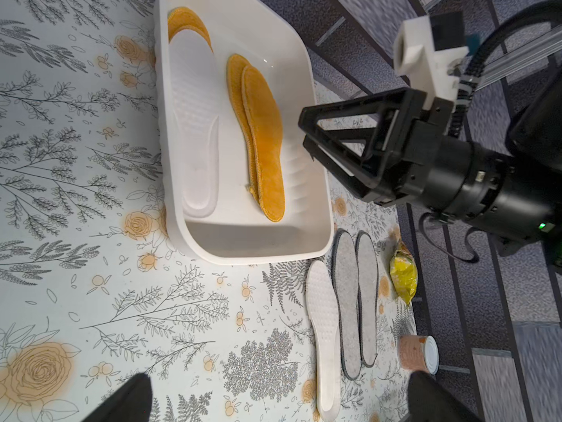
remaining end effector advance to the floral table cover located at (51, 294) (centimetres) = 12.0
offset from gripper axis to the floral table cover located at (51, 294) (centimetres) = left 19.5, down 6.0
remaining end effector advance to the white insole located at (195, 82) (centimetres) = 30.4
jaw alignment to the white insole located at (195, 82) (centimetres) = left 9.8, up 9.7
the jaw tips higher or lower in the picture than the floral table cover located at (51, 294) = lower
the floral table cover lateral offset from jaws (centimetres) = left 19.5
